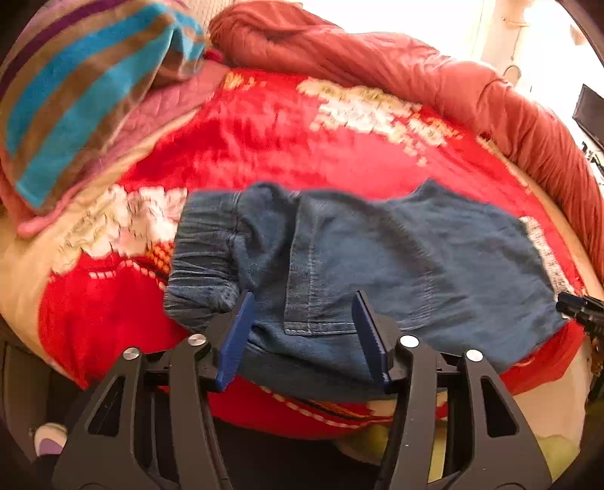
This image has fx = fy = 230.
As the crow flies, the rust-coloured quilt seen at (396, 64) to the gathered elastic waistband seen at (204, 256) is 73.1 centimeters.
Measured from the camera, the closer of point (179, 102) and the red floral blanket seen at (264, 132) is the red floral blanket seen at (264, 132).
Relative to the camera, the blue pants seen at (378, 249) sits at a depth of 17.0 centimeters.
The rust-coloured quilt seen at (396, 64) is more remote from the camera than the gathered elastic waistband seen at (204, 256) by 36.1 centimeters.
distance from the blue pants seen at (378, 249) to the red floral blanket seen at (264, 132) is roughly 23.7 centimeters
Between point (131, 98) and point (323, 228), the one that lies farther from the camera is point (131, 98).
Along the optical axis, point (377, 144) is offset behind point (348, 244) by 16.7 centimeters.
